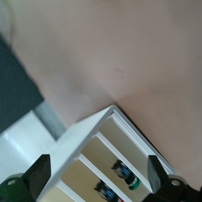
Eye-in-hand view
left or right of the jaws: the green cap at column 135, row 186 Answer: right
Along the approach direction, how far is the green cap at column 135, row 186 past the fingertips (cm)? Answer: 24.6 centimetres
